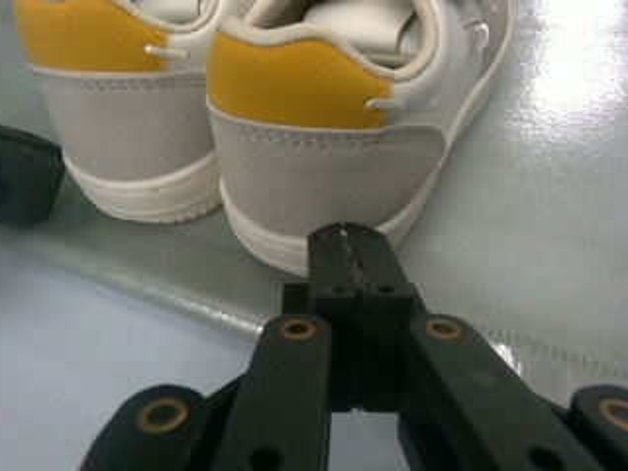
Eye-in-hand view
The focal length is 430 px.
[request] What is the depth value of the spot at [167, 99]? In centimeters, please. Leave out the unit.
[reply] 11.9
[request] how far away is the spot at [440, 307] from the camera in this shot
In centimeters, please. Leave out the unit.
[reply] 12.2
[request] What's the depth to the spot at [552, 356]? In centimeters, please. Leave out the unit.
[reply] 11.3
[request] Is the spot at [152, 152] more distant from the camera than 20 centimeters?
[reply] no
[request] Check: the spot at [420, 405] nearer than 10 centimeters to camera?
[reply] yes
